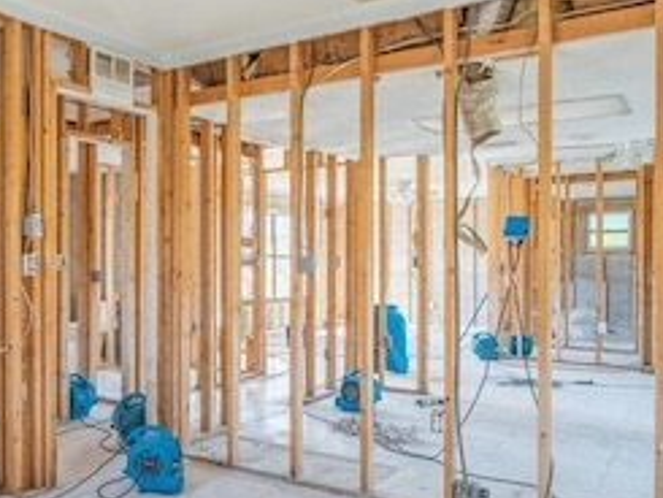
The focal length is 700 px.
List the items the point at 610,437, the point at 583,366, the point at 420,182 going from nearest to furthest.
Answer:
the point at 610,437 → the point at 420,182 → the point at 583,366

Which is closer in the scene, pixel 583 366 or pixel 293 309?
pixel 293 309

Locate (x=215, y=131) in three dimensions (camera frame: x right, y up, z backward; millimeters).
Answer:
(-1062, 1011, -5976)

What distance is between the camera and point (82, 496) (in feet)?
12.9

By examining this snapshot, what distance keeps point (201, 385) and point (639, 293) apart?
7.41m

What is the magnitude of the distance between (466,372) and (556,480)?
174 inches

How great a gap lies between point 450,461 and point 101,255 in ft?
17.6

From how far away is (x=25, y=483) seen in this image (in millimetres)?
3895

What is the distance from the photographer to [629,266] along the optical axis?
461 inches

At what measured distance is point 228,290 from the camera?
5134 millimetres

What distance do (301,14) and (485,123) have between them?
1.33m

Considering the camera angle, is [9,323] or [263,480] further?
[263,480]

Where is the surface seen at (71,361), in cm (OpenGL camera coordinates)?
(-327, -141, -815)

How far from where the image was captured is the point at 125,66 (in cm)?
462

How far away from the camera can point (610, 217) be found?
1199 centimetres

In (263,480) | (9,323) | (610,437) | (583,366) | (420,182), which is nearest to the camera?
(9,323)

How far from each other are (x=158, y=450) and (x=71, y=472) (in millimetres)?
803

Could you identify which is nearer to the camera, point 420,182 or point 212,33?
point 212,33

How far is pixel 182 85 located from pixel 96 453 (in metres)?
2.78

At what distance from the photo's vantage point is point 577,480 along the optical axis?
4962 mm

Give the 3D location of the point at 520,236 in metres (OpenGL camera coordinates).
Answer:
(1.01, 0.06, -4.41)

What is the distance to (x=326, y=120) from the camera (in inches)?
247

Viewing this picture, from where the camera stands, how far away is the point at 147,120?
195 inches
